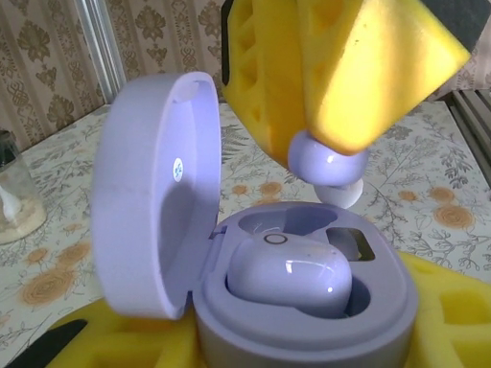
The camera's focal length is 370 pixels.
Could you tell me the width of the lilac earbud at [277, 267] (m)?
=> About 0.012 metres.
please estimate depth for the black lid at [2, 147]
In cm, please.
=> About 38.1 centimetres.
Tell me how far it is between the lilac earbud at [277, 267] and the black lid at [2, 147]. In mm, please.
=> About 442 millimetres.
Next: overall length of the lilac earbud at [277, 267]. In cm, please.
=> About 2.0 centimetres.
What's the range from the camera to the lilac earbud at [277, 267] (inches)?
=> About 2.3 inches.
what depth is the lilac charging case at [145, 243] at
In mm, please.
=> About 47 millimetres.
